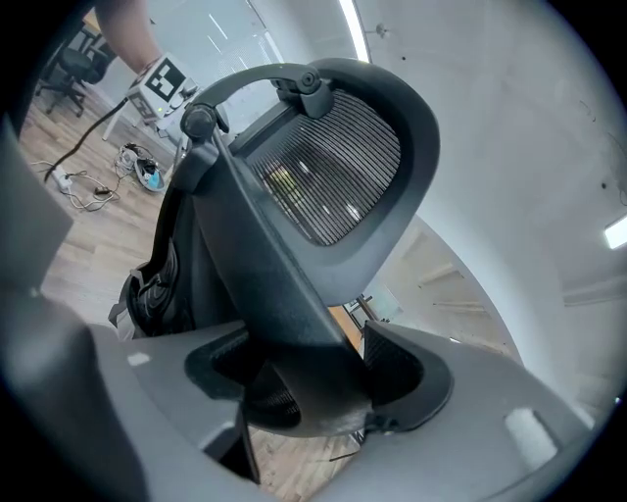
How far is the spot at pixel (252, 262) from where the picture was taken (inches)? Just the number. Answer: 3.8
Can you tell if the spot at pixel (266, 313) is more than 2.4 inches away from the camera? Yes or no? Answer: Yes.
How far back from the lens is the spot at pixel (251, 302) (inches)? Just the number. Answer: 3.8
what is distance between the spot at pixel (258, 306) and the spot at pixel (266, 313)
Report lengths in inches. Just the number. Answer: 0.3
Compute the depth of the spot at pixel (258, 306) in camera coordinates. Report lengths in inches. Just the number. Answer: 3.8
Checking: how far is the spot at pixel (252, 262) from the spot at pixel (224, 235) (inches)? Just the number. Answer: 1.3
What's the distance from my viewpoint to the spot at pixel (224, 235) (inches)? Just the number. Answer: 4.0
